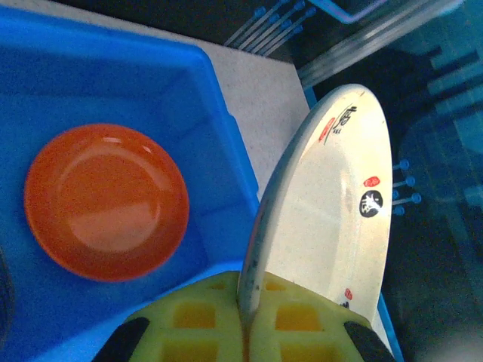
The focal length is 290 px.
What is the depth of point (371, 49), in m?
0.611
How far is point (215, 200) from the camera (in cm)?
32.6
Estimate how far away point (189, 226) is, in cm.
34.4
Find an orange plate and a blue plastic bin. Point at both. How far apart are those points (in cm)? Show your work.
Orange plate: at (106, 195), depth ≈ 28.2 cm
Blue plastic bin: at (71, 75), depth ≈ 25.5 cm
Difference in the image plane ≈ 10.9 cm
Depth difference = 28.2 - 25.5 = 2.7 cm
Total distance = √(difference in the image plane² + depth difference²) = √(10.9² + 2.7²) = 11.2 cm
